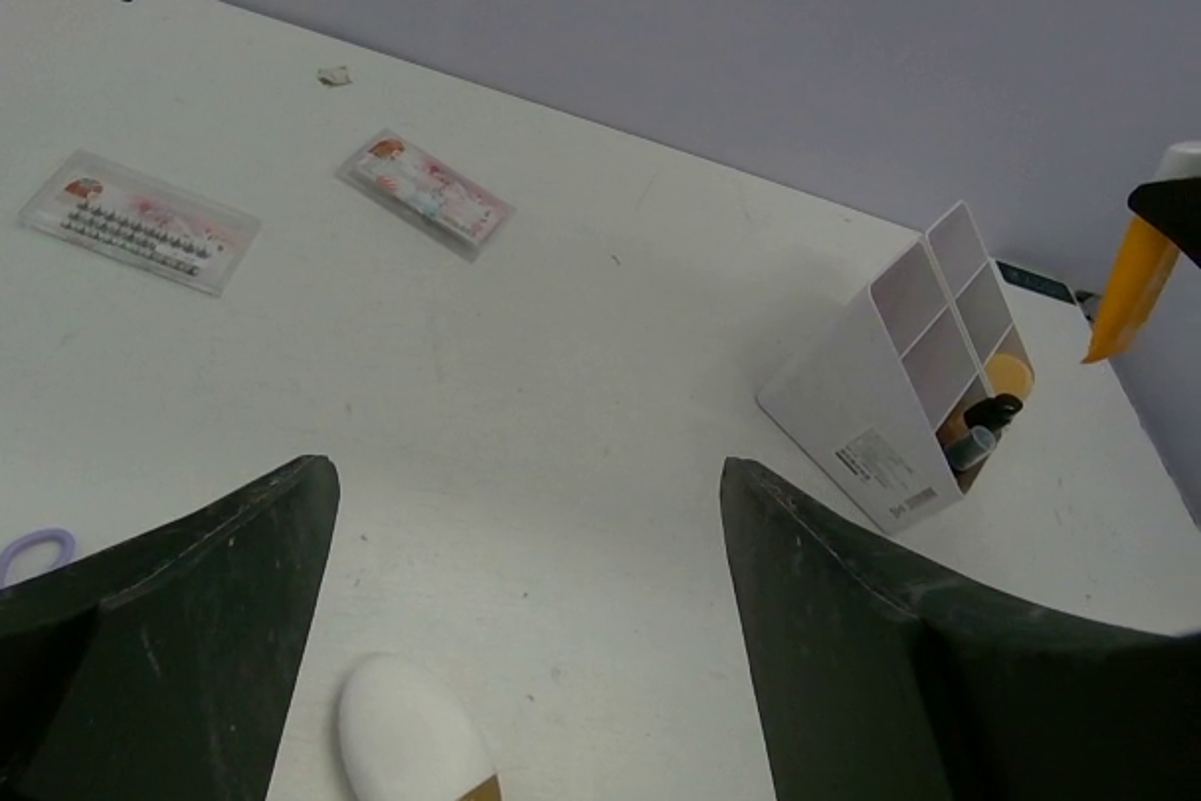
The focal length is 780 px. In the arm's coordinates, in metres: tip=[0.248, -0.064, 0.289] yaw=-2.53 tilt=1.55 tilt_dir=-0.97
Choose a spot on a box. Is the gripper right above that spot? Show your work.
Box: at (847, 424)
Going straight down, the gripper lands at: (308, 767)
Gap right in the image ≈ 0.313 m
Gap up in the image ≈ 0.234 m
Image right, in the arm's axes = (cos(yaw), sin(yaw)) = (cos(-2.53), sin(-2.53)) = (-0.819, -0.574)
Image up, in the arm's axes = (-sin(yaw), cos(yaw)) = (0.574, -0.819)
Move = gap right · image right + gap up · image up = 0.313 · (-0.819, -0.574) + 0.234 · (0.574, -0.819) = (-0.122, -0.371) m
New position = tip + move = (0.248, -0.064) + (-0.122, -0.371) = (0.126, -0.435) m
Length of the move = √((-0.122)² + (-0.371)²) = 0.391 m
Lined up (within 0.02 m)? 0.391 ≥ 0.02, so no
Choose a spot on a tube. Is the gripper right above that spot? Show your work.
Tube: at (1132, 293)
Going straight down, the gripper lands at: (308, 767)
Gap right in the image ≈ 0.343 m
Gap up in the image ≈ 0.207 m
Image right, in the arm's axes = (cos(yaw), sin(yaw)) = (cos(-2.53), sin(-2.53)) = (-0.819, -0.574)
Image up, in the arm's axes = (-sin(yaw), cos(yaw)) = (0.574, -0.819)
Move = gap right · image right + gap up · image up = 0.343 · (-0.819, -0.574) + 0.207 · (0.574, -0.819) = (-0.162, -0.366) m
New position = tip + move = (0.248, -0.064) + (-0.162, -0.366) = (0.086, -0.430) m
Length of the move = √((-0.162)² + (-0.366)²) = 0.400 m
Lined up (within 0.02 m)? 0.400 ≥ 0.02, so no
